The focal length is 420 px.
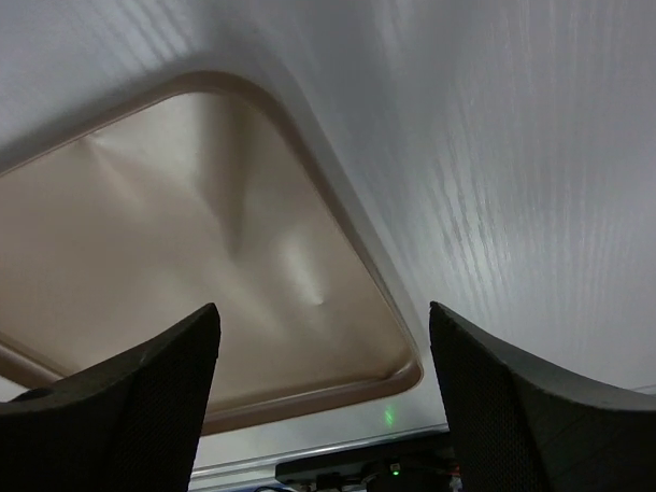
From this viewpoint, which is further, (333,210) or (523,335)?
(523,335)

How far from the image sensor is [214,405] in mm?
249

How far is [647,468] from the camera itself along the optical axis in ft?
0.169

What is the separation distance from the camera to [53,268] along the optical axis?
0.162m

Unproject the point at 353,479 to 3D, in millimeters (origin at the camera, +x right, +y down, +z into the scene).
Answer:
(21, 192, 341)

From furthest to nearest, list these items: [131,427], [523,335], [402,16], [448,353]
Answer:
[523,335], [448,353], [402,16], [131,427]

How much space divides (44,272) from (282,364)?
0.375 feet

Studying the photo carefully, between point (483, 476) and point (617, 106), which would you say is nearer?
point (483, 476)

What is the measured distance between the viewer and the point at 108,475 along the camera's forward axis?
2.85 inches

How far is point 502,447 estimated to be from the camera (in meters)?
0.086

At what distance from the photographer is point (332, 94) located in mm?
116

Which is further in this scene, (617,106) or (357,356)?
(357,356)

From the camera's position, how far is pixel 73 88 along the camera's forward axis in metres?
0.113

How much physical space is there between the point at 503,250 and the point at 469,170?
1.71 inches

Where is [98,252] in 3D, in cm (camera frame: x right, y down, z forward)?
(-8.6, 0.2, 15.6)

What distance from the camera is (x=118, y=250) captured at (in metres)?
0.156

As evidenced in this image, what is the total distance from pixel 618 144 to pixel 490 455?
0.102 m

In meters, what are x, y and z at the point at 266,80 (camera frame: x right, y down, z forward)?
(-0.016, -0.044, 0.112)

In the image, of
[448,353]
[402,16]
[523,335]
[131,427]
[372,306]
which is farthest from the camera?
[523,335]

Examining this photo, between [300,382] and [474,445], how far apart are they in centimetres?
14.1

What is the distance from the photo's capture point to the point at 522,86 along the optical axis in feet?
0.378

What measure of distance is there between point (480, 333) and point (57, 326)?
0.181 meters
